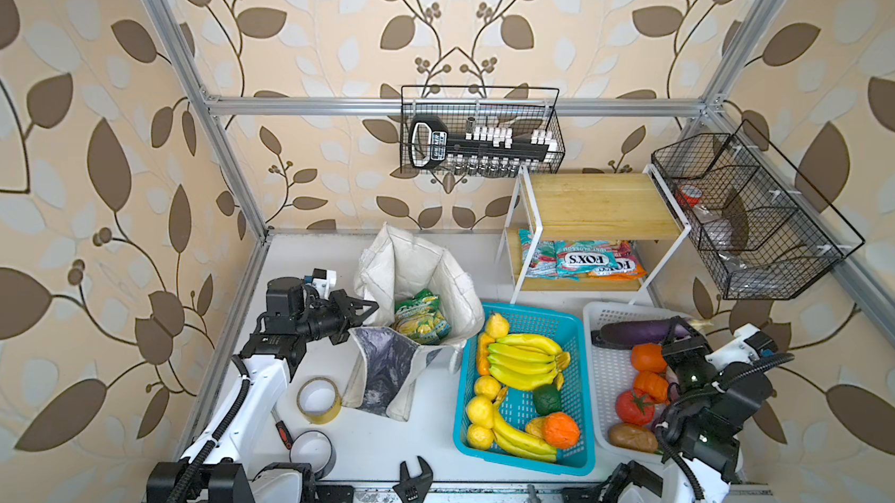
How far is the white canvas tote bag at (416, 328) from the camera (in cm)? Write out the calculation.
Physical size ≈ 40.2 cm
Opposite edges: (407, 417), (425, 238)
Size in pixels = √((425 - 407)² + (417 - 238)²) = 180 px
Focal length ≈ 390 px
Depth = focal length × physical size / size in pixels = 390 × 40.2 / 180 = 87.1 cm
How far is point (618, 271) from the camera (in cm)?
90.3
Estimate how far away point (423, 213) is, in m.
1.217
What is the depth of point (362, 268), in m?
0.839
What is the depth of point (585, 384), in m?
0.816
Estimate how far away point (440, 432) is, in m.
0.843
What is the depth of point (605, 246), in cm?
90.5
